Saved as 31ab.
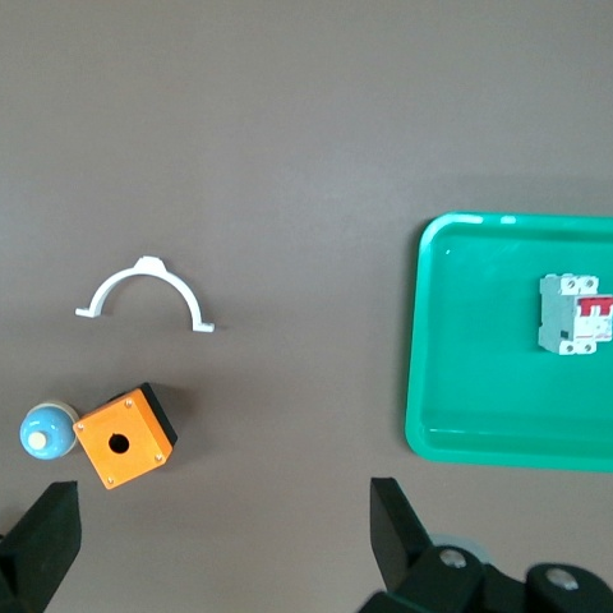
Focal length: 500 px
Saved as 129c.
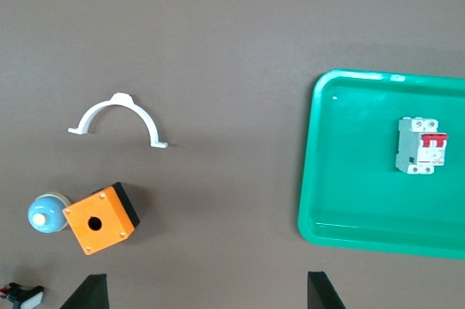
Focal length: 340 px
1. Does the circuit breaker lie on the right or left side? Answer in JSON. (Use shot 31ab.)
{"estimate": "right"}
